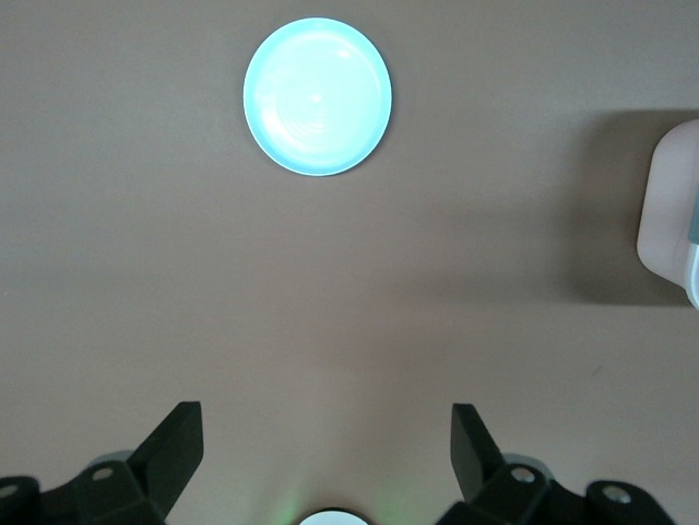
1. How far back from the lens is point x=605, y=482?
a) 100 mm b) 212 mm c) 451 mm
a) 100 mm
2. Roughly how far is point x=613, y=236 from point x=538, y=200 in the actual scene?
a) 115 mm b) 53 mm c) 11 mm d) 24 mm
a) 115 mm
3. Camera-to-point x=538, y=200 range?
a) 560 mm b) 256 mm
a) 560 mm
